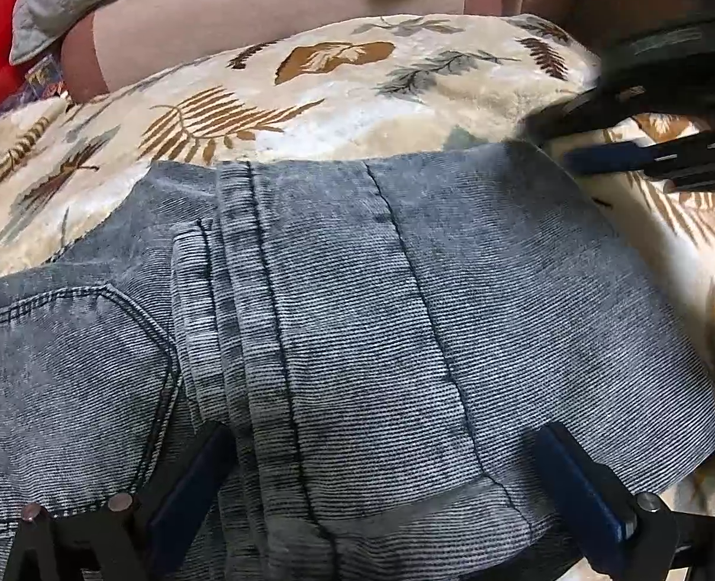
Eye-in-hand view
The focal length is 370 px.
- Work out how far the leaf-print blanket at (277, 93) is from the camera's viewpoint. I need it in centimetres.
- 28.0 centimeters.
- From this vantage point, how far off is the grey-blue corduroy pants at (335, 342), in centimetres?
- 11.3 centimeters.
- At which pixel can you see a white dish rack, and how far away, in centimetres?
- Not found.
